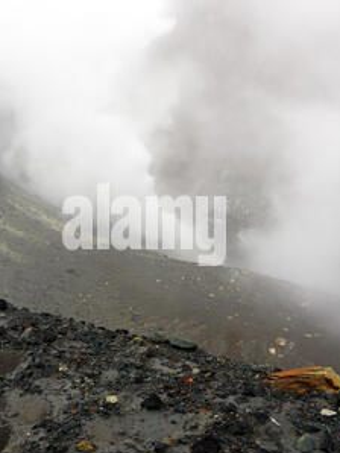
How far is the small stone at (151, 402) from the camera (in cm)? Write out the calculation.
Edge pixels: (140, 403), (164, 403)
True span ≈ 32.3 cm
Apparent span = 164 − 140 = 24 px
Focal length ≈ 380 px
Distance from the camera = focal length × true span ÷ apparent span = 380 × 32.3 ÷ 24 = 511.4 cm
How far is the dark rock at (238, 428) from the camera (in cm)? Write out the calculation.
Edge pixels: (227, 428), (251, 428)
True span ≈ 28.9 cm
Apparent span = 251 − 227 = 24 px
Distance from the camera = focal length × true span ÷ apparent span = 380 × 28.9 ÷ 24 = 457.6 cm
